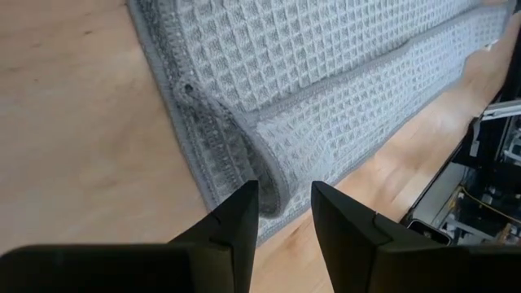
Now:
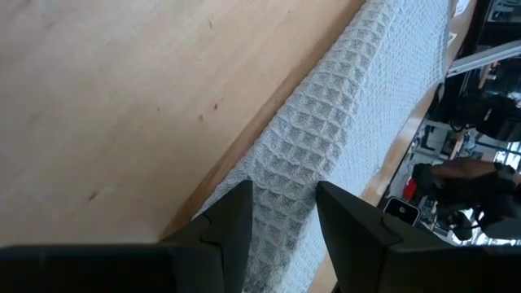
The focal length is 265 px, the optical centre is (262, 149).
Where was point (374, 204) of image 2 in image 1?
[394, 220]
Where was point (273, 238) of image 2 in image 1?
out of view
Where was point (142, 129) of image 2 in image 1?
out of view
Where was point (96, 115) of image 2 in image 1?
out of view
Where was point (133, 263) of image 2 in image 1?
on the gripper
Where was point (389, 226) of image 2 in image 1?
on the gripper
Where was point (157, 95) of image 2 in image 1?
out of view
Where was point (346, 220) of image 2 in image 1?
on the gripper
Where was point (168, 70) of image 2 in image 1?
out of view
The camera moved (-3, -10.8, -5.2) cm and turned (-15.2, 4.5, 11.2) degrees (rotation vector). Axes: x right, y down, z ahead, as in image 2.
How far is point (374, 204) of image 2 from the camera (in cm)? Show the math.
Match in image 1: (394, 220)
Lens distortion: small
With the camera's turn undone = (394, 220) rotated by (15.2, -4.5, -11.2) degrees = (370, 124)
Parallax in y = 124 - 204 = -80 px
Pixels from centre = 124 - 149 = -25 px
Depth = (focal length * move down - pixels from centre * move ahead) / parallax = (265 * (-10.8) - (-25) * (-5.2)) / (-80) = (-2862 - 130) / (-80) = -2992 / (-80) = 37.4 cm
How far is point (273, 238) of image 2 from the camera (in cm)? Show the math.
Match in image 1: out of view, so can't triangulate
Depth by eye: about 10.5 cm
